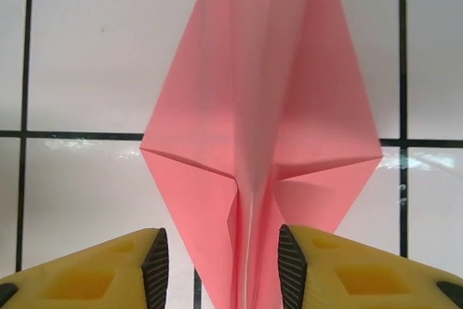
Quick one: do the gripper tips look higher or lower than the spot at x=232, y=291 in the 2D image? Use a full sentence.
In the 2D image, the gripper tips appear higher than the spot at x=232, y=291.

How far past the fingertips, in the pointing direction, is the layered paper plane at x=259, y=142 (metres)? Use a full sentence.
Measured along the approach axis, the fingertips are short of the layered paper plane at x=259, y=142 by 0.087 m.

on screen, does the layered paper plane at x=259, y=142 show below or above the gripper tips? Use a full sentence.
In the image, the layered paper plane at x=259, y=142 is above the gripper tips.

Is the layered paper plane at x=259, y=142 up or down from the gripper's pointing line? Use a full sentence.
To aim directly at the layered paper plane at x=259, y=142, the end effector must shift, in its own frame, down.

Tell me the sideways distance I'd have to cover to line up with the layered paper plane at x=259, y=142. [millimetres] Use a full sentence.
Seen from the wrist camera, the layered paper plane at x=259, y=142 is offset from the fingertips by 20 mm right.

